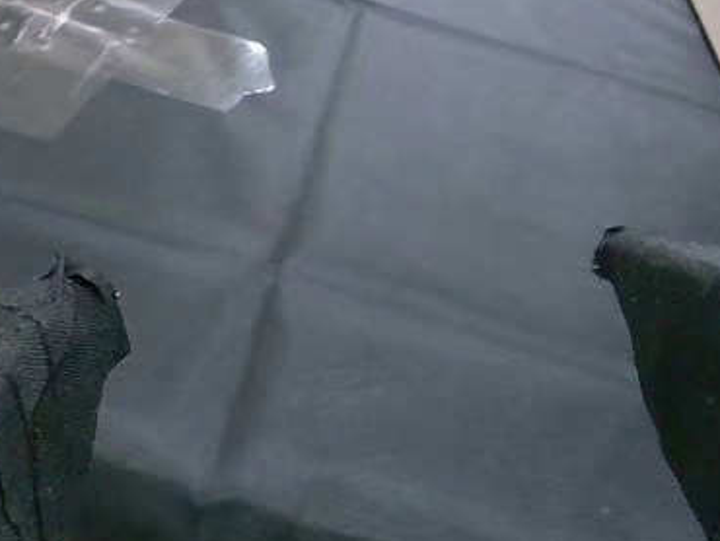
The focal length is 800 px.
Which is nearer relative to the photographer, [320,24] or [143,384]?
[143,384]

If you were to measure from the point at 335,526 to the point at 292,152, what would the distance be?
133 mm

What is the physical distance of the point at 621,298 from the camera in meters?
0.10

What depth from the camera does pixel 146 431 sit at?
7.05 inches

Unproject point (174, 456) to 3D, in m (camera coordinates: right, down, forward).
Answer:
(-0.041, 0.041, 0.177)

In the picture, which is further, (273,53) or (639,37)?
(639,37)

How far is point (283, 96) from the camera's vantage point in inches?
11.49

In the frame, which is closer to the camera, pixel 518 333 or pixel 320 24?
pixel 518 333

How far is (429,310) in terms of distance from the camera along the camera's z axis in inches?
9.02

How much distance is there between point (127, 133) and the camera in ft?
0.83

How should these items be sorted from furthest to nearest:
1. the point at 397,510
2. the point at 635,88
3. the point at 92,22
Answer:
the point at 635,88 > the point at 92,22 > the point at 397,510

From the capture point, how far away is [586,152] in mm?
313

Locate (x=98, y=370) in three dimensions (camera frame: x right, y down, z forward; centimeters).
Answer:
(-3.1, 1.2, 9.3)

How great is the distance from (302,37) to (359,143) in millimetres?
75

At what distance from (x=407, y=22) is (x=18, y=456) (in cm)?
32.4

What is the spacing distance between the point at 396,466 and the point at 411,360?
32 millimetres

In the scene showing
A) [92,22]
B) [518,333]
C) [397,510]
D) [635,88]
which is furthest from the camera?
[635,88]

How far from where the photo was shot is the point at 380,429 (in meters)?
0.20

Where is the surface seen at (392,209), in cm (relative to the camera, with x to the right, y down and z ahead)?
(1.0, -2.0, 25.8)

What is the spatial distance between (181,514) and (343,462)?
3.8 centimetres

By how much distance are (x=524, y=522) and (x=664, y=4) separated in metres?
0.37

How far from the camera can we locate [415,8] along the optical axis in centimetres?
37.7

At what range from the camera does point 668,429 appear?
0.302 feet
